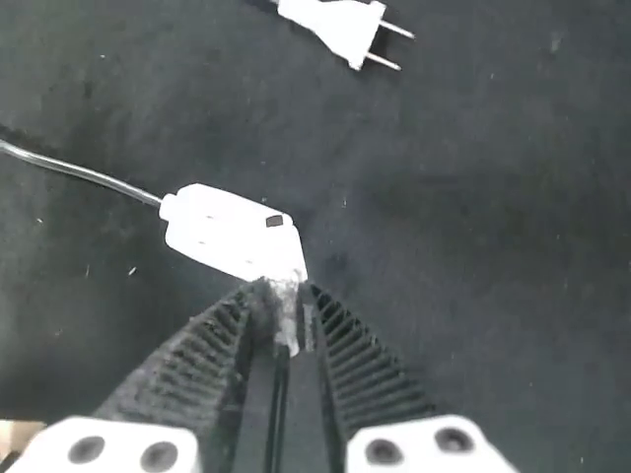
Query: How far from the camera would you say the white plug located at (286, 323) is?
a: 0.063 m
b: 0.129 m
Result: b
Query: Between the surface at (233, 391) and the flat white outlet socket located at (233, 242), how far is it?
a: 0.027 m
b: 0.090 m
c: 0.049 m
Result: b
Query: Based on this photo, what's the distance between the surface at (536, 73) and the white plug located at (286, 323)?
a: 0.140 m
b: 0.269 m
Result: a
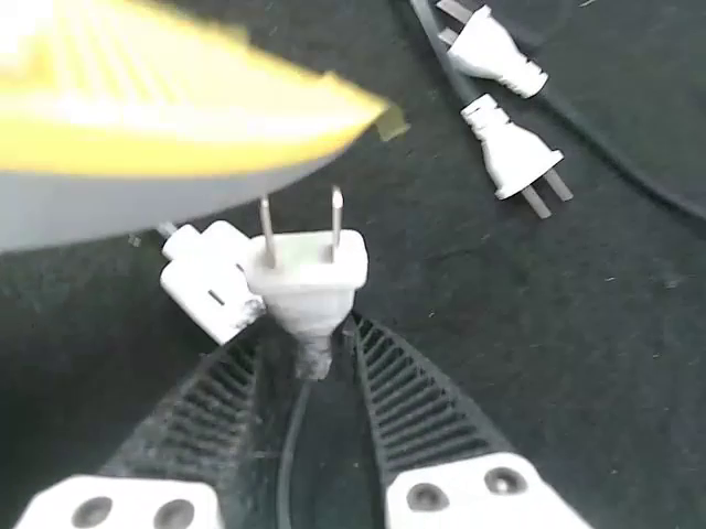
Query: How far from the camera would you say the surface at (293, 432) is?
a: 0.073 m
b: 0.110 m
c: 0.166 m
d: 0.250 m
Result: c
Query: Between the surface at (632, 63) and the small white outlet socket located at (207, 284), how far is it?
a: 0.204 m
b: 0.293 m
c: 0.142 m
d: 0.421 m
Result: a
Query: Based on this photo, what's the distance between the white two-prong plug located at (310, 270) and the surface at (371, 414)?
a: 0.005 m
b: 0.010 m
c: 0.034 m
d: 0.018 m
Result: c
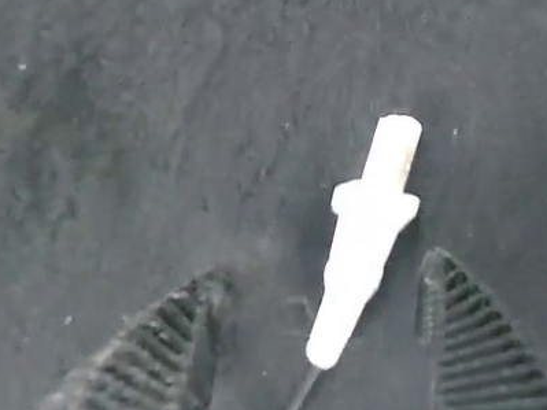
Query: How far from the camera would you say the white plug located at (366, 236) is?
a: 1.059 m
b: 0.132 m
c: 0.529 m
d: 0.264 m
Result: b
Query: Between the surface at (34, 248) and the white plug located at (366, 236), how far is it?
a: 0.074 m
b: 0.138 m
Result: a
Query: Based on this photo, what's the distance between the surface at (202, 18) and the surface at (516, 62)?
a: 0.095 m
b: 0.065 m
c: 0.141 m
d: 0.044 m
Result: b
